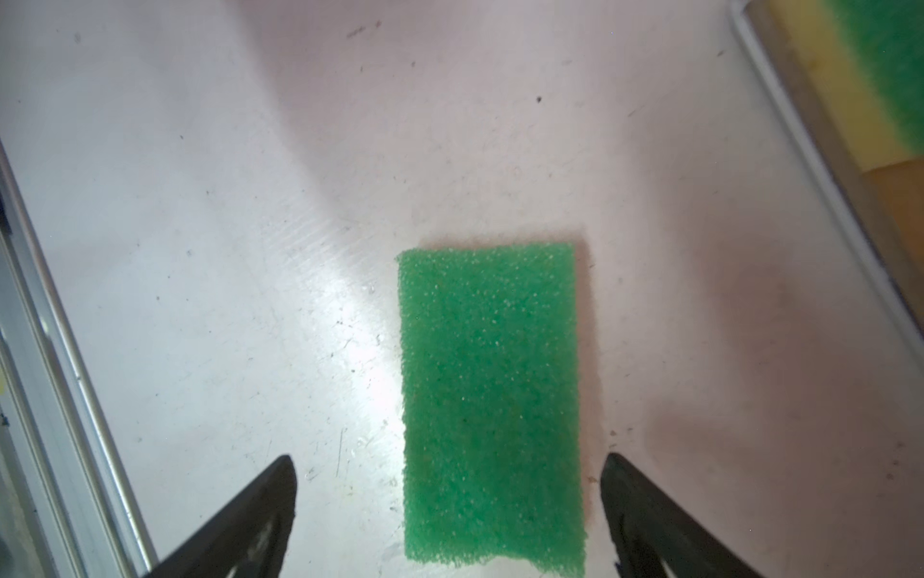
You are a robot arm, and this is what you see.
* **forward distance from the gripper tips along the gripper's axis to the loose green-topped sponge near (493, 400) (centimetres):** 4.2
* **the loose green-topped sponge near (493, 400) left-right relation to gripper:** right
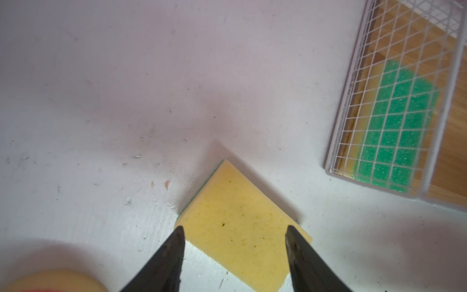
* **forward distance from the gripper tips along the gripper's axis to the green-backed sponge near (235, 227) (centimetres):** 3.5
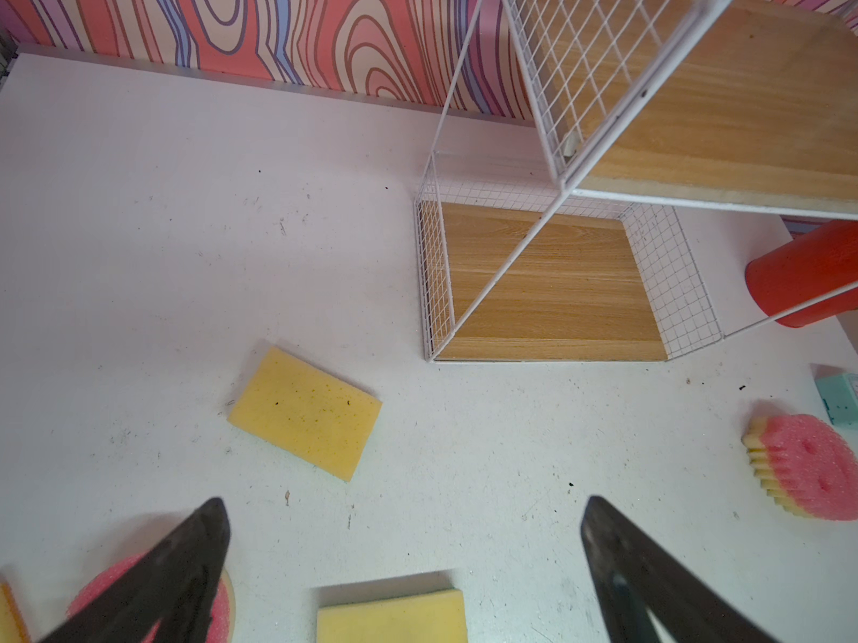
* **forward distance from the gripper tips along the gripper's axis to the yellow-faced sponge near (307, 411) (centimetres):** 18.2
